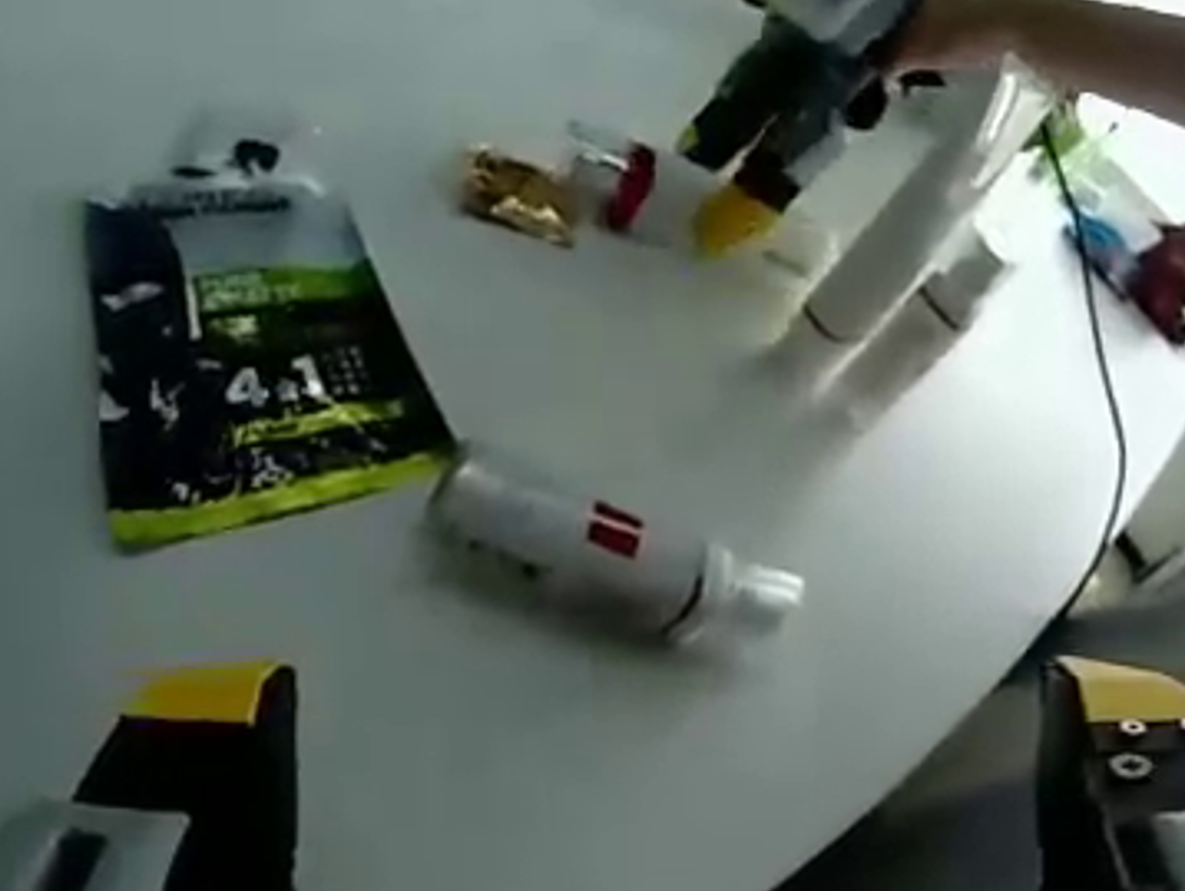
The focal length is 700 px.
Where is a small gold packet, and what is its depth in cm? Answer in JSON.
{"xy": [511, 193], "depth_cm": 33.5}
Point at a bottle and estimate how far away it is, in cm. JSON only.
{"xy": [660, 587], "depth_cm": 20.1}
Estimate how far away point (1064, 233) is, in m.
1.082
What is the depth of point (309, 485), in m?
0.191
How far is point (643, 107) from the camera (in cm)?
50.2
